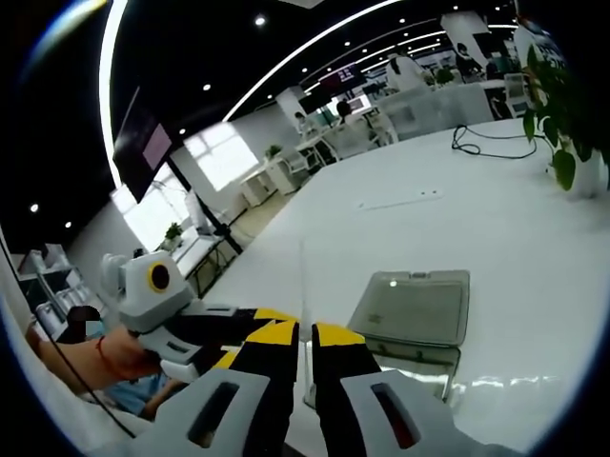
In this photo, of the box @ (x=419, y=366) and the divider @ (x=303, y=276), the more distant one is the divider.
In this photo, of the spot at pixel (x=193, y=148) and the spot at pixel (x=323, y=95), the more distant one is the spot at pixel (x=193, y=148).
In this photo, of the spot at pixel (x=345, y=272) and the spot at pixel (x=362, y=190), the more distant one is the spot at pixel (x=362, y=190).
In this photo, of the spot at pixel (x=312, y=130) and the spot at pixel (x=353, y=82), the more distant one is the spot at pixel (x=312, y=130).
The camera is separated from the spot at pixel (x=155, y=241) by 3.6m.
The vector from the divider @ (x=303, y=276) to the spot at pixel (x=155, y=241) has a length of 4.6m.
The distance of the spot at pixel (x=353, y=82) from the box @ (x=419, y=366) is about 2.8m.
